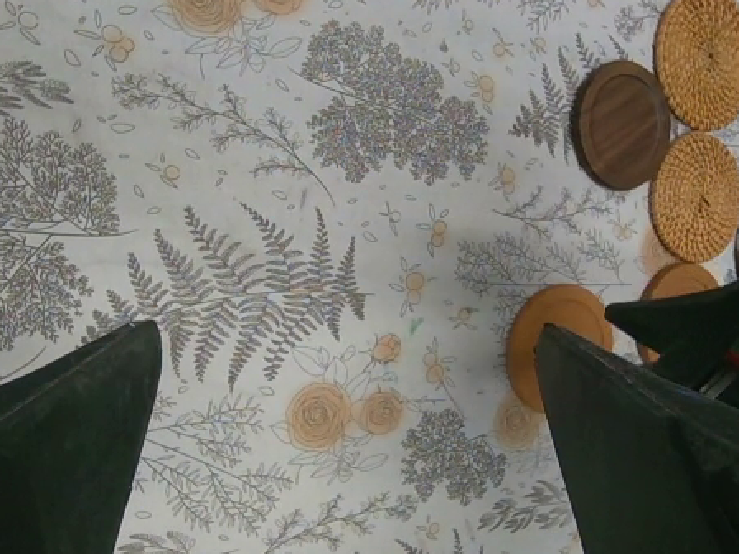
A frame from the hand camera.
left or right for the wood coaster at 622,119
right
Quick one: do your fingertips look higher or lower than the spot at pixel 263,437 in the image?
higher
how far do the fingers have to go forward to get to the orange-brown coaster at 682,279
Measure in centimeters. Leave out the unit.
22.1
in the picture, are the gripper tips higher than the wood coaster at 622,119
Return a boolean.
false
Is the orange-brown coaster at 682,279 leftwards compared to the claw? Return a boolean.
false
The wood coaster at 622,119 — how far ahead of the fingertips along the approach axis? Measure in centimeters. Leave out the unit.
28.3
